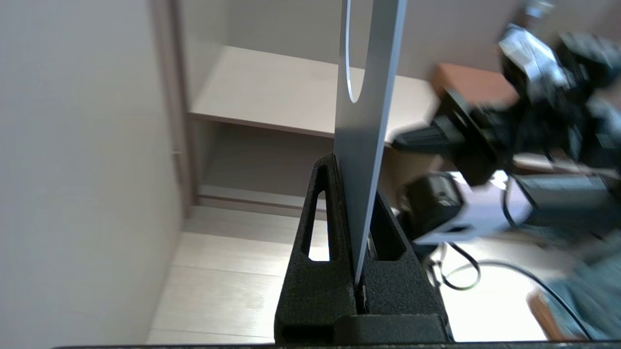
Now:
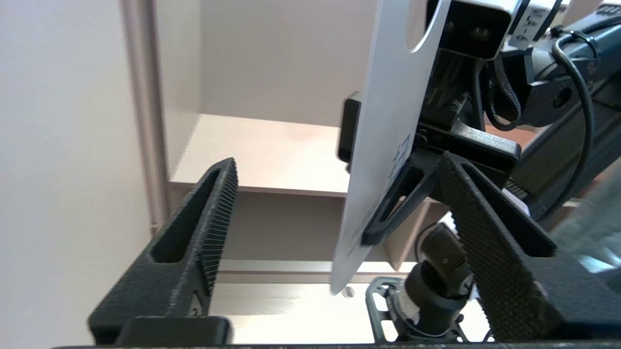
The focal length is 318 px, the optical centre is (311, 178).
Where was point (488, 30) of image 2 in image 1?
moved
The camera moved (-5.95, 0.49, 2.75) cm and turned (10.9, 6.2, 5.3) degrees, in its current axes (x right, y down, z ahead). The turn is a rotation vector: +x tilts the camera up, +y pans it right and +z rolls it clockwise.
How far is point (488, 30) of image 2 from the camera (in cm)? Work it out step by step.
Same point in image 1: it moved, so can't triangulate
Depth ≈ 18.9 cm
